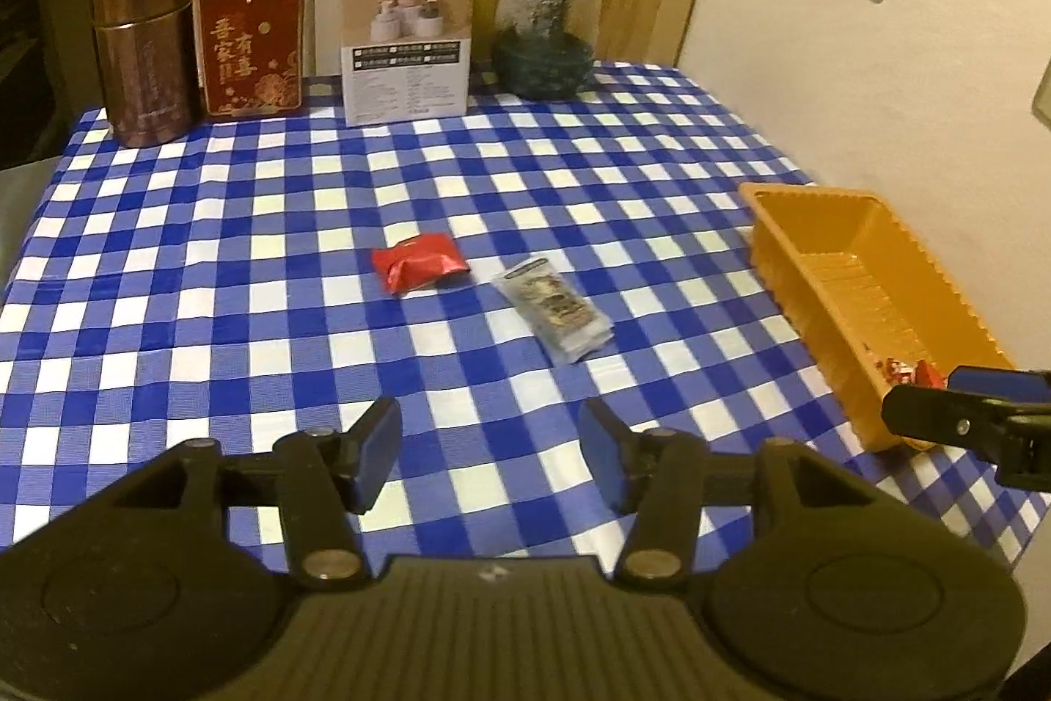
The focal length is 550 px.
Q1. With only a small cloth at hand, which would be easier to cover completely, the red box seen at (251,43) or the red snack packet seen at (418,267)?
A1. The red snack packet.

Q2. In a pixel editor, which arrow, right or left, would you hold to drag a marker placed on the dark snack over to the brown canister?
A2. Left.

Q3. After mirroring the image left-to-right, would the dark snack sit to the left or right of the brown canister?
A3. Left.

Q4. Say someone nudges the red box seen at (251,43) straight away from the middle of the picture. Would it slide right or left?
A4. Left.

